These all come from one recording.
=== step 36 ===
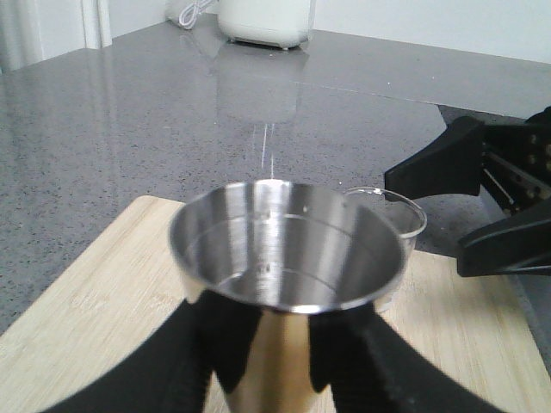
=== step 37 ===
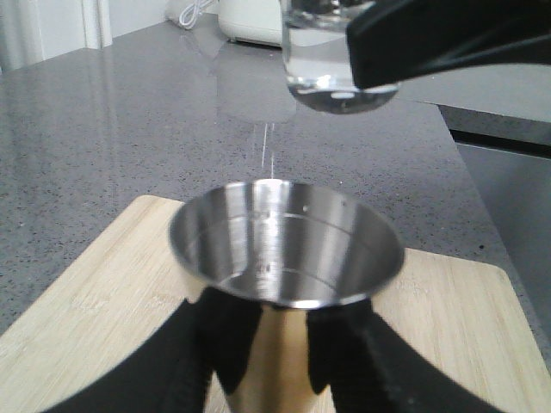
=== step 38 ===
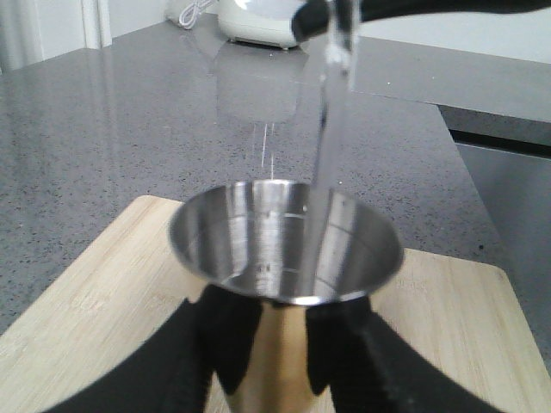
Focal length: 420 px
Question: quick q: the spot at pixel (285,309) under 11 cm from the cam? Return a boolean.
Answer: True

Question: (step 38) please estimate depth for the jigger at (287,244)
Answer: 10.9 cm

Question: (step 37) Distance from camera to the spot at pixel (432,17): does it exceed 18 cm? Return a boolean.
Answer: False

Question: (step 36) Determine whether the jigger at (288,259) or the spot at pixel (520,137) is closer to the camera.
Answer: The jigger at (288,259)

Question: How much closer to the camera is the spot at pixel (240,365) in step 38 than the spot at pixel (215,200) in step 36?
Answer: 2.4 cm

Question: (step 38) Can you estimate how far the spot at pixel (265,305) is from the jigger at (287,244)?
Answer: 4.3 cm

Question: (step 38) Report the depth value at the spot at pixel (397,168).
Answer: 48.0 cm

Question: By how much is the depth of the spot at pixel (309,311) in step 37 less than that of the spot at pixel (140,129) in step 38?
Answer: 42.1 cm

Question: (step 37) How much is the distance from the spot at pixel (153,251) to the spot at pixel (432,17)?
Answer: 22.2 cm

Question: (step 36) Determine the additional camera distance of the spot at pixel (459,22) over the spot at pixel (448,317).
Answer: 91.1 cm

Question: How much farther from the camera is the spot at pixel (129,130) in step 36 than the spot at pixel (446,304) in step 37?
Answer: 21.3 cm

